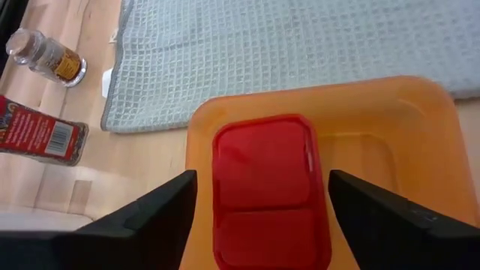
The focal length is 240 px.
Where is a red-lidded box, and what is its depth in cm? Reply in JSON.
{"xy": [272, 233], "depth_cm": 9.5}
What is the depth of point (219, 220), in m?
0.10
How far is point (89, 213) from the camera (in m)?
0.23
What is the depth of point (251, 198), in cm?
10.1
